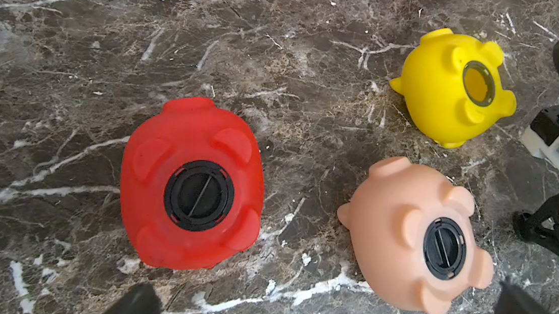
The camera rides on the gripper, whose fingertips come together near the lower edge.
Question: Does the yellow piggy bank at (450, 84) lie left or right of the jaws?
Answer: Right.

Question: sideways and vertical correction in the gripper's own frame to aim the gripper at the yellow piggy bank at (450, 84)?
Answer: Right: 0.124 m and down: 0.041 m.

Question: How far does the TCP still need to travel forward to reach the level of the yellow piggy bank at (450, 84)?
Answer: Approximately 0.252 m.

